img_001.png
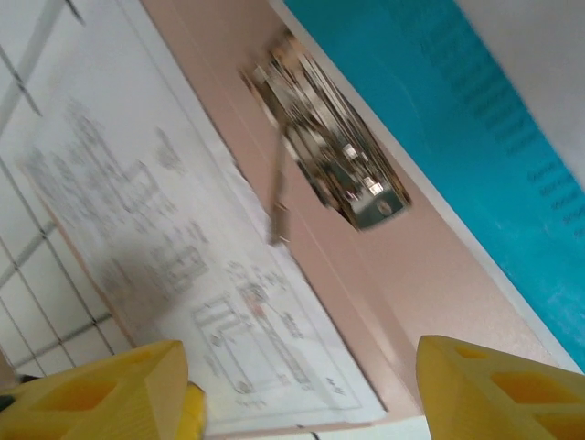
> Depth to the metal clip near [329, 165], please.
6.9 inches
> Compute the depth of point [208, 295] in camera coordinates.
9.9 inches
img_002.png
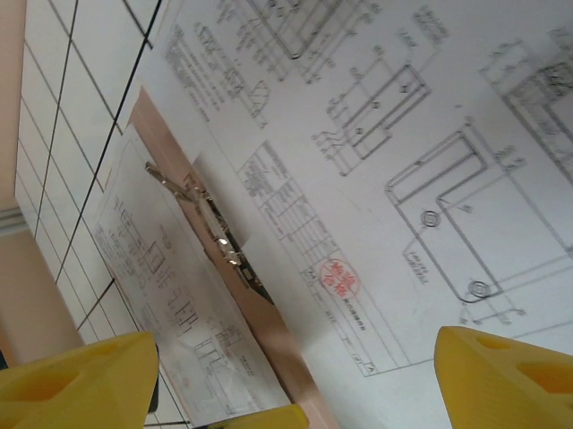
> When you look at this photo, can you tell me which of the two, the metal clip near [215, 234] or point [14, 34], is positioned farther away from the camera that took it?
point [14, 34]
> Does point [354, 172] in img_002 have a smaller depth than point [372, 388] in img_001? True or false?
true
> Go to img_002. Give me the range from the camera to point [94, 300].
21.3 inches
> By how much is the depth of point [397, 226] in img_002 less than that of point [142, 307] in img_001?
5.3 inches
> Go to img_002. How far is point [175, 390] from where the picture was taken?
16.6 inches
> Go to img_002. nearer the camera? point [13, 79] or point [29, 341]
point [13, 79]
